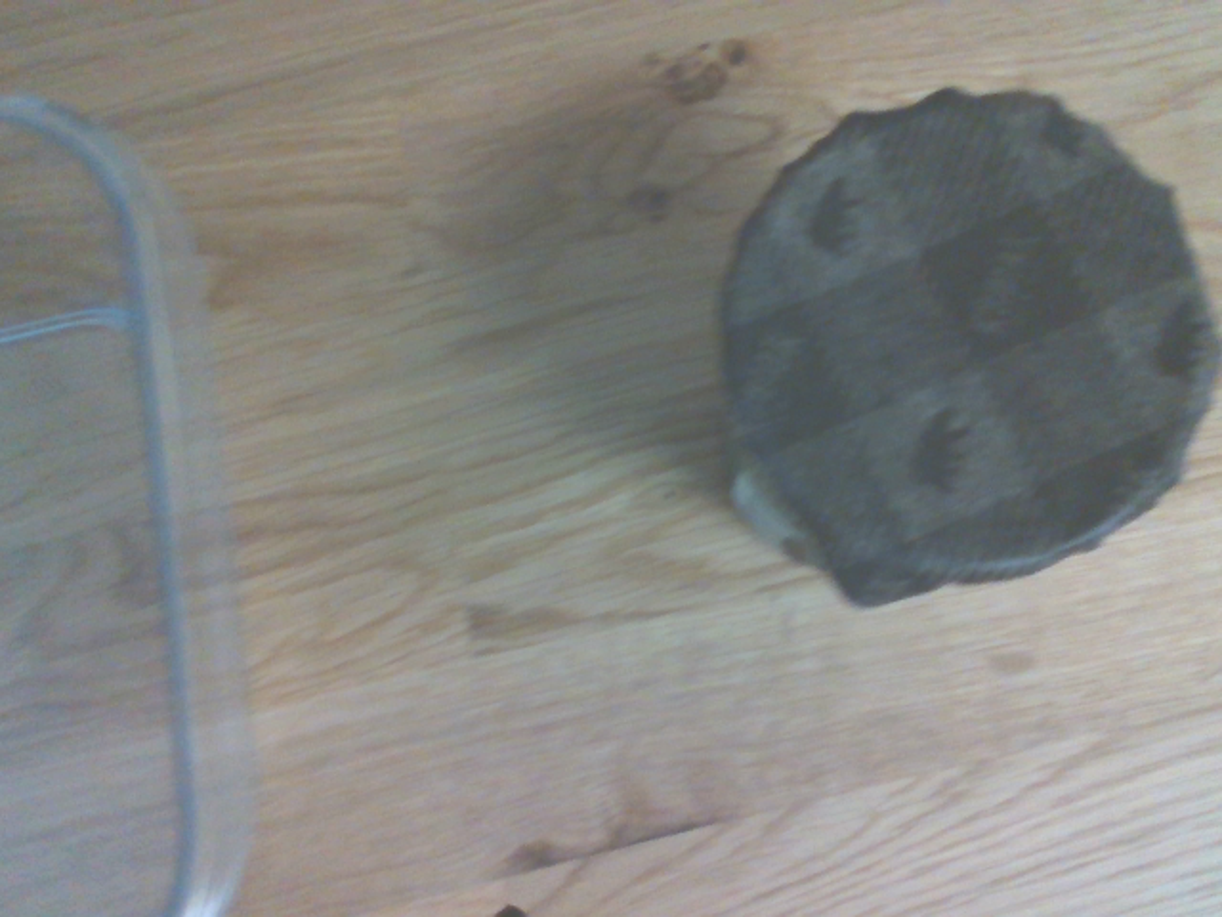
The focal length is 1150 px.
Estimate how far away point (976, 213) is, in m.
0.232
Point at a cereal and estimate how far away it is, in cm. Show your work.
Position in the image: (967, 341)
Edges: (910, 106), (1008, 577)
Apparent span = sqrt((1008 - 910)**2 + (577 - 106)**2) = 481 px
Actual span ~ 9.6 cm
Depth = focal length * actual span / apparent span = 1150 * 9.6 / 481 = 23.0 cm
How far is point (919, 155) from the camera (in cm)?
23.3
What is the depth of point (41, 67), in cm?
32.1
